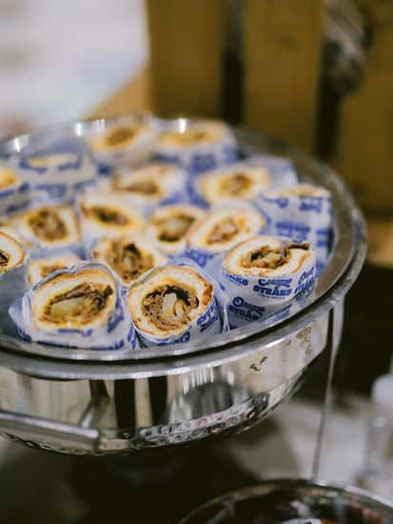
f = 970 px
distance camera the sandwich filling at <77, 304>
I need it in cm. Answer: 62.0 centimetres
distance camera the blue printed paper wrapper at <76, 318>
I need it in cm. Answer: 60.6 centimetres
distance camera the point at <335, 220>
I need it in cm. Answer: 72.6 centimetres
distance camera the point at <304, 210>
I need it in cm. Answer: 71.1 centimetres
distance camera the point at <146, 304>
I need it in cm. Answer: 63.6 centimetres
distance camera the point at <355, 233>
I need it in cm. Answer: 70.5 centimetres
